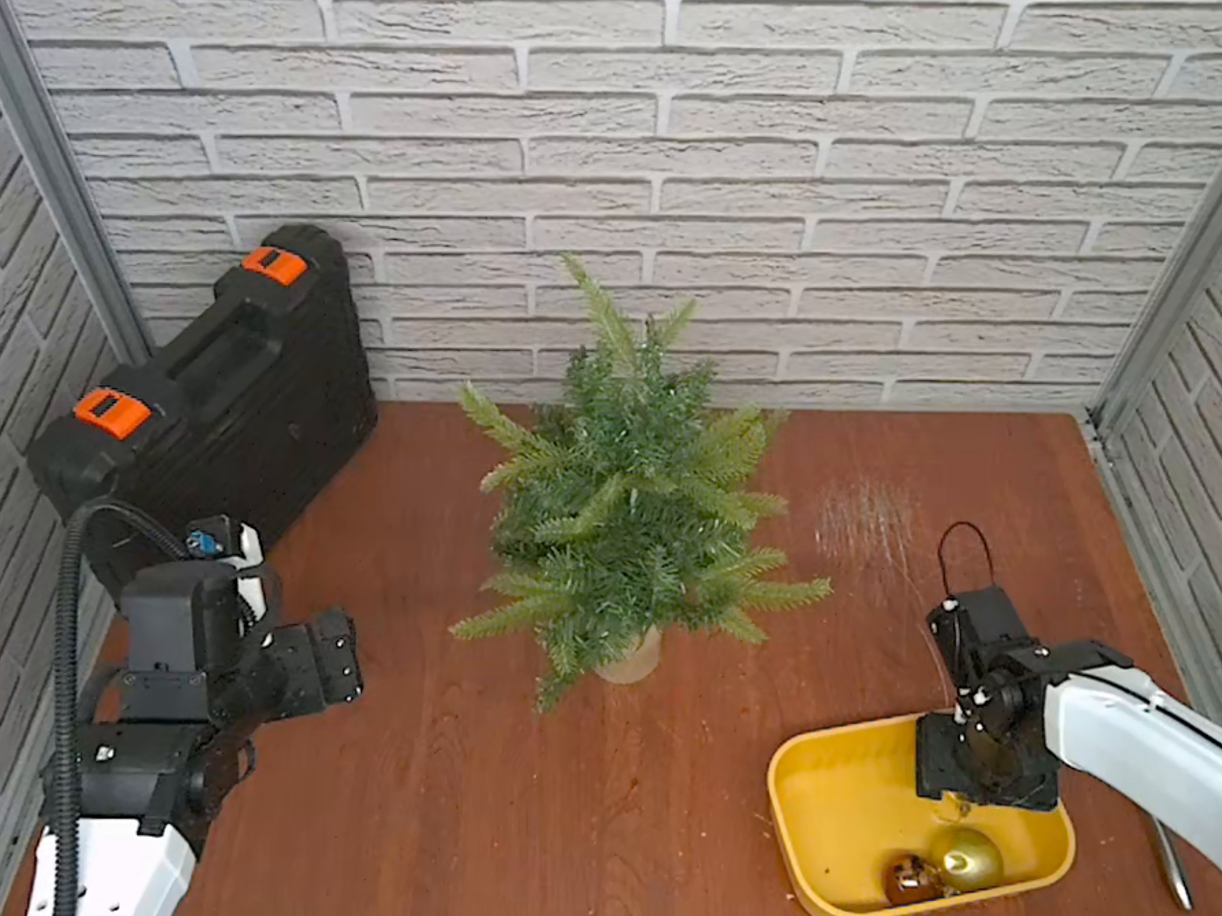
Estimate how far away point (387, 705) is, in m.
0.982
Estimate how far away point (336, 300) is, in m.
1.013
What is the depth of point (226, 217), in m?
1.066
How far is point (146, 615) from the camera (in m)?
0.558
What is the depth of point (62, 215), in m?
1.021
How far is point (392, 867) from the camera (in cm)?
87.8
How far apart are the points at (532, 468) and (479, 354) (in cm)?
45.7
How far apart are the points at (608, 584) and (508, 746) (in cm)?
24.7
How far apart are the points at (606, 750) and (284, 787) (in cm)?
30.6
